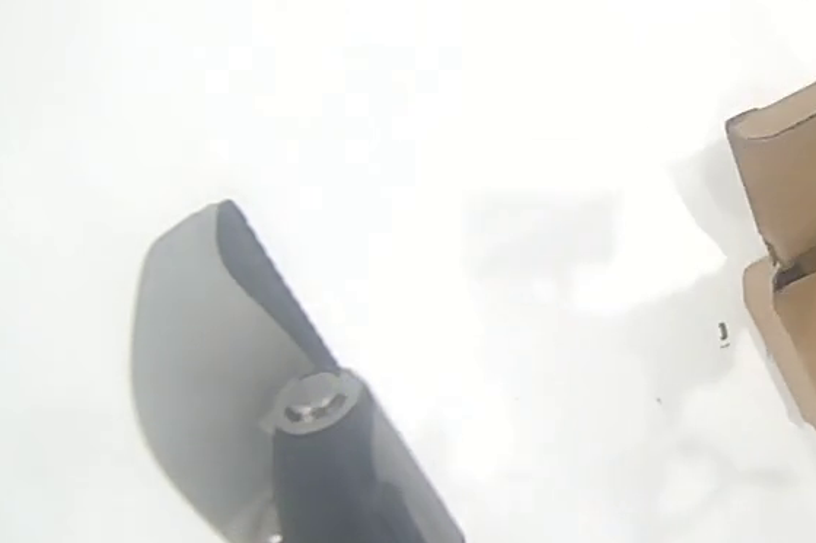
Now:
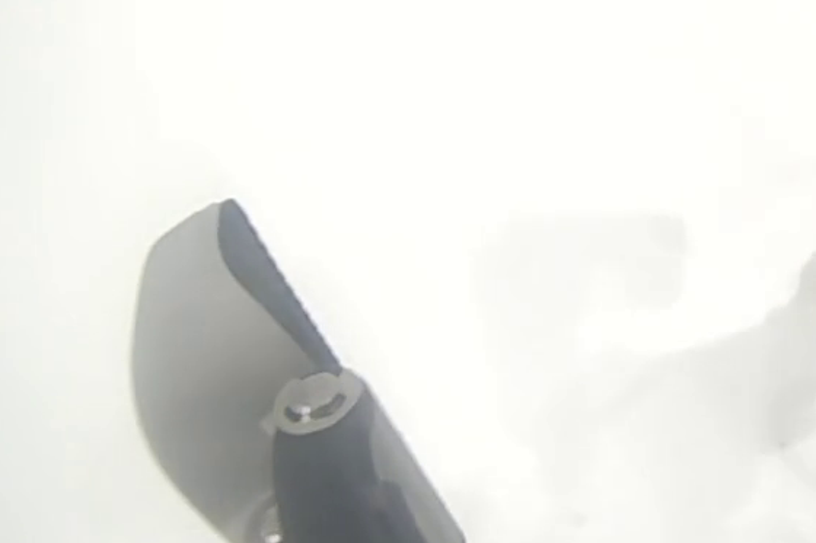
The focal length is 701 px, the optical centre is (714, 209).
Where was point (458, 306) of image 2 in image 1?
hidden
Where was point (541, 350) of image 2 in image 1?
[323, 320]
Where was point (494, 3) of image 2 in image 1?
[291, 28]
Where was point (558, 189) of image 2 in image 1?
[341, 188]
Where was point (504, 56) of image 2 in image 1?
[299, 73]
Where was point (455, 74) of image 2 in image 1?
[256, 88]
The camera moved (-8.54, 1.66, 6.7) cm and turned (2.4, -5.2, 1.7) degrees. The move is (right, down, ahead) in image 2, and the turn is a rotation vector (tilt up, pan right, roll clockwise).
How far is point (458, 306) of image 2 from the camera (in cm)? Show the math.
Match in image 1: hidden, so can't triangulate
Depth by eye ≈ 27.3 cm
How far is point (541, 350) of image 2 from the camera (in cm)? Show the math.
Match in image 1: (323, 320)
Lens distortion: too large to triangulate
Depth by eye ≈ 27.0 cm
